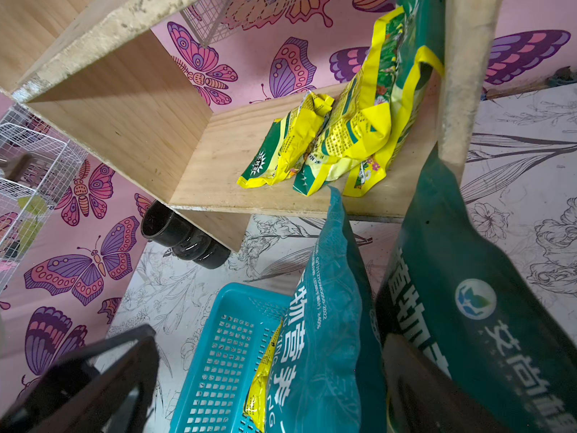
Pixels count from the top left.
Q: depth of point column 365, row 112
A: 15.7 centimeters
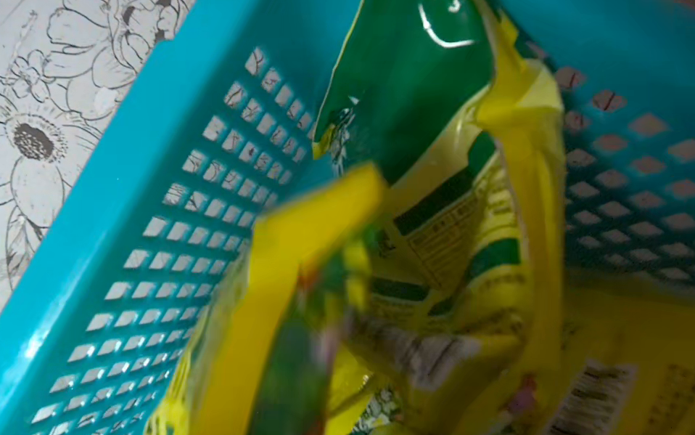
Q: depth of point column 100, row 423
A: 17.1 centimeters
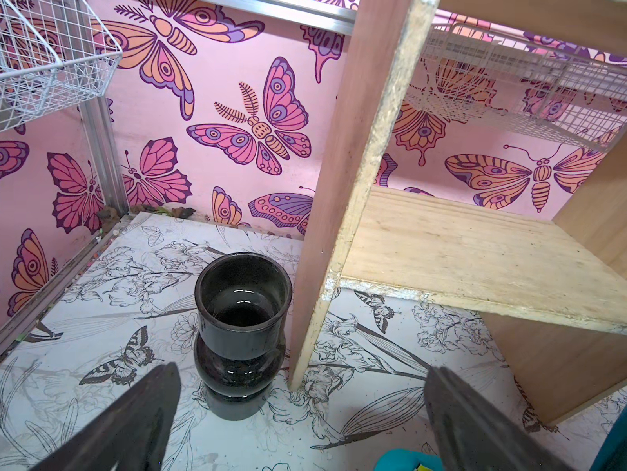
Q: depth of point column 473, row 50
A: 42.3 centimeters
